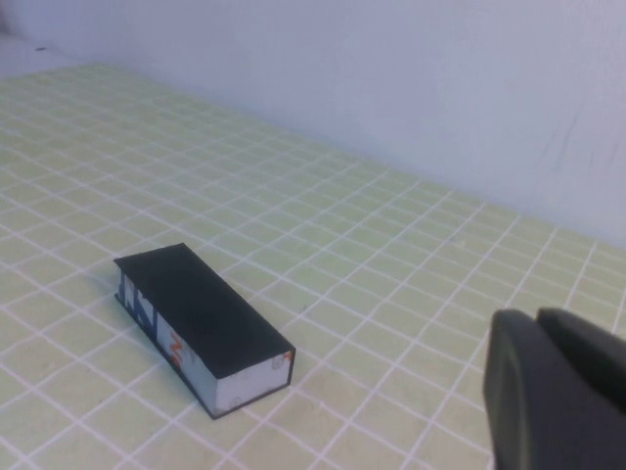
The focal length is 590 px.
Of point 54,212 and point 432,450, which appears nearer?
point 432,450

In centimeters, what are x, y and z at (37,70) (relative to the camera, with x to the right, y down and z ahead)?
(-51.3, -33.1, 112.3)

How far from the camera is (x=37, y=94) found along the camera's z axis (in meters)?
1.009

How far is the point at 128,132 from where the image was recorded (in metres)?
0.909

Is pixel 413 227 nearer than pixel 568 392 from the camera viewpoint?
No

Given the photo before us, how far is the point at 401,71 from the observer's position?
82.6 cm

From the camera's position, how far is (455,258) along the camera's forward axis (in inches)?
27.02

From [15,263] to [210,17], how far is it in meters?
0.589

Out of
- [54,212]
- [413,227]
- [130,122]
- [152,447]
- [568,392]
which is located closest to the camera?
[568,392]

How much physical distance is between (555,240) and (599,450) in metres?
0.748

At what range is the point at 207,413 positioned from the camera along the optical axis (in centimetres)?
43.0

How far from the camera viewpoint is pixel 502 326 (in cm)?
11.1

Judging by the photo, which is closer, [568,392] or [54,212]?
[568,392]

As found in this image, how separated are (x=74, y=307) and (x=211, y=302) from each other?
130 millimetres

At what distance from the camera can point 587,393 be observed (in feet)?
0.279

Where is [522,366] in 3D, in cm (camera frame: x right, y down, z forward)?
(3.3, 1.9, 9.4)

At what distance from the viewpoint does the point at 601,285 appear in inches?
26.57

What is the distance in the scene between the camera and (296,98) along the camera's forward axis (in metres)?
0.955

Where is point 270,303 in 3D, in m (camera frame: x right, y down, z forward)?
(-0.038, 0.053, 0.561)

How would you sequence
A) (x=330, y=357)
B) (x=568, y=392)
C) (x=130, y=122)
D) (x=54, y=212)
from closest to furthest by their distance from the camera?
1. (x=568, y=392)
2. (x=330, y=357)
3. (x=54, y=212)
4. (x=130, y=122)

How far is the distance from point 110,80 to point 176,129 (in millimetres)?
272

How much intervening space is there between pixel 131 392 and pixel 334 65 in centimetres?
61.0

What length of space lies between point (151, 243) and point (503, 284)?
1.254 feet
